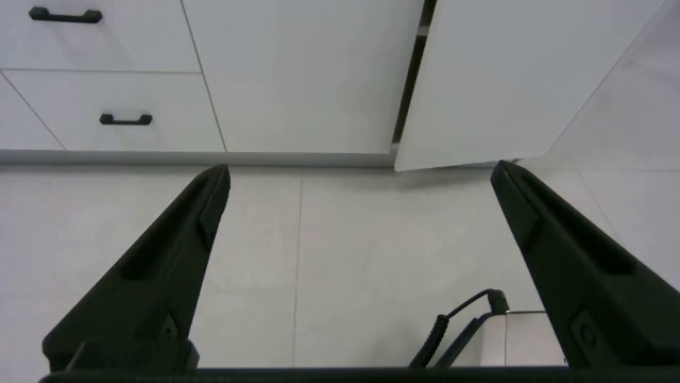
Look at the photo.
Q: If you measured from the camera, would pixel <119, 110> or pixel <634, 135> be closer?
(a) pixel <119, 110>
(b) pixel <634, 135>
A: a
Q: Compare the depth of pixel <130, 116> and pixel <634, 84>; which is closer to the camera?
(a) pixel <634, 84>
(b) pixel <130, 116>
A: b
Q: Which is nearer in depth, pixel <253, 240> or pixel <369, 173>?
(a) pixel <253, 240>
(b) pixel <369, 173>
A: a
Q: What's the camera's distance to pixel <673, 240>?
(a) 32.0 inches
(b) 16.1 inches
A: a
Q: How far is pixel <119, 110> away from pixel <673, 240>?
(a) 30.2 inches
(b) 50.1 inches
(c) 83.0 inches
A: b
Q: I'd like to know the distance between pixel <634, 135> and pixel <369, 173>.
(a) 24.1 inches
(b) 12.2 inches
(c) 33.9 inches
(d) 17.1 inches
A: c
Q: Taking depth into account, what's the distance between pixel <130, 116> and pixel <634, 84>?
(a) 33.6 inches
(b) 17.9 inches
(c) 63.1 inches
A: c
